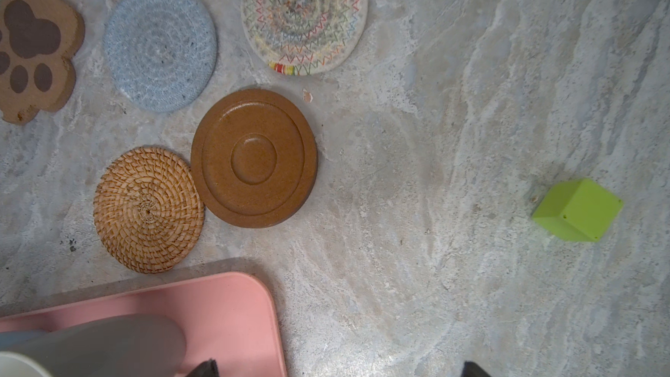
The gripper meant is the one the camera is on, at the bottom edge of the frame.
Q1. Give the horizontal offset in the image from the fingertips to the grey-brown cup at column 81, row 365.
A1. 14.7 cm to the left.

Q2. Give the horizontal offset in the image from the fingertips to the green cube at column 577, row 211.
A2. 16.1 cm to the right.

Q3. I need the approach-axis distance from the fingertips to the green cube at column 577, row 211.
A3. 9.6 cm.

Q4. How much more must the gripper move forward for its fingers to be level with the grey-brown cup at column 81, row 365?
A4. 3.4 cm.

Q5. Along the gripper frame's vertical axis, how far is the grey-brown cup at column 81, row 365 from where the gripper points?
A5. 4.4 cm down.

